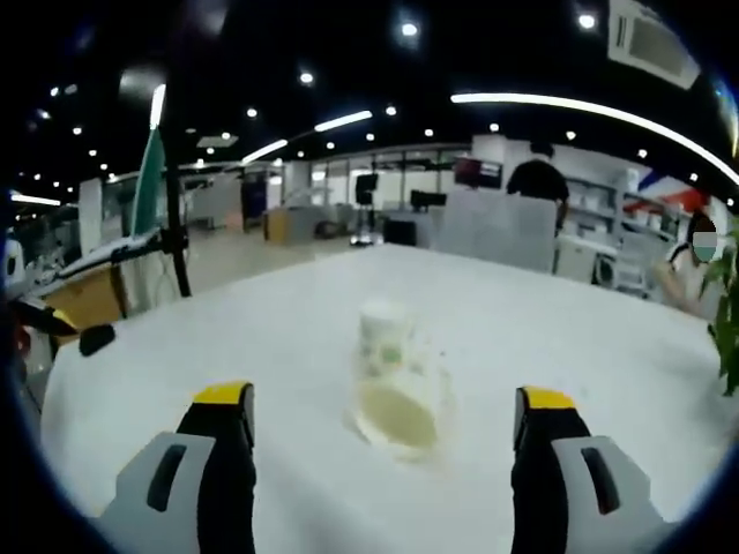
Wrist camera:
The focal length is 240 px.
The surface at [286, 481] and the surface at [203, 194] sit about 22ft from each other.
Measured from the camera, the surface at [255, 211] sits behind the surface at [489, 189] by 9ft.
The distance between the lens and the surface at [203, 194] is 15ft.
